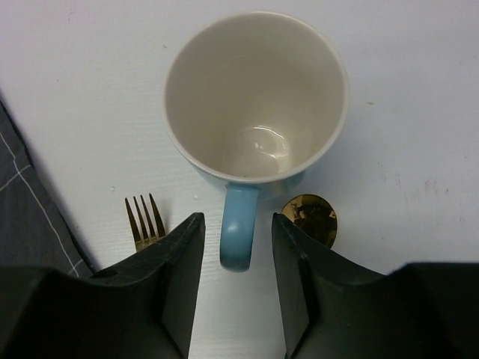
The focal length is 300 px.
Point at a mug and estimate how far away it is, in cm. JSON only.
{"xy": [250, 63], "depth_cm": 14.9}
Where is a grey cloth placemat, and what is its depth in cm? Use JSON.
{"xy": [35, 238], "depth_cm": 22.1}
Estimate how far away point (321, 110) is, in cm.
14.5
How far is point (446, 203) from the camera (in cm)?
20.6
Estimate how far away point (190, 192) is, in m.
0.223
